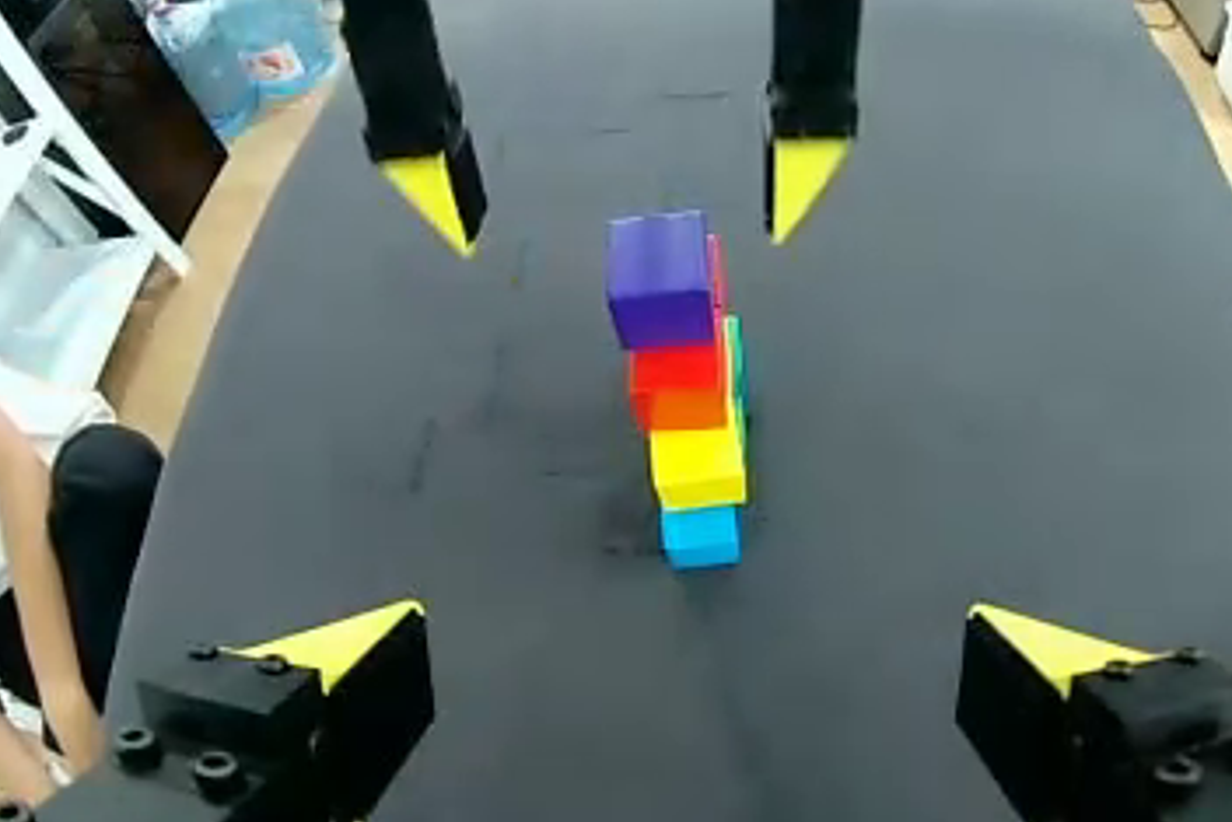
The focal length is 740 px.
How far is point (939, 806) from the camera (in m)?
0.249
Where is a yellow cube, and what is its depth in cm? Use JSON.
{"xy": [694, 463], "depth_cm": 25.1}
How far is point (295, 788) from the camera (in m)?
0.064
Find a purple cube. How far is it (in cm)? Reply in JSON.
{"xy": [663, 260], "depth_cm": 22.3}
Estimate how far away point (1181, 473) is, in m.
0.309
